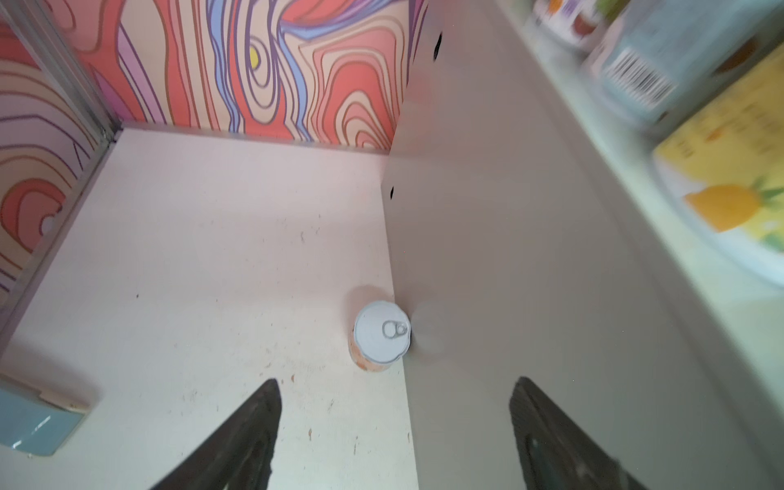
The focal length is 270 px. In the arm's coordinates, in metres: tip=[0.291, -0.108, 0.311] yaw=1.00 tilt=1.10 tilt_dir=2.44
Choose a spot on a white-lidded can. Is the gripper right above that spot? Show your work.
White-lidded can: at (379, 339)
Spot straight below the gripper: (331, 434)
Offset right in the picture ~ 0.045 m
Offset up in the picture ~ 0.091 m
Picture right, in the arm's axes = (cos(yaw), sin(yaw)) = (cos(1.00), sin(1.00)) = (0.540, 0.841)
Picture up, in the arm's axes = (-sin(yaw), cos(yaw)) = (-0.841, 0.540)
Move = offset right * picture right + offset up * picture up = 0.045 * (0.540, 0.841) + 0.091 * (-0.841, 0.540) = (-0.052, 0.087) m
Goal = tip + move = (0.291, -0.108) + (-0.052, 0.087) = (0.239, -0.021) m
Length of the move = sqrt((-0.052)**2 + 0.087**2) = 0.101 m
Lined up (within 0.02 m)? 0.101 >= 0.02, so no
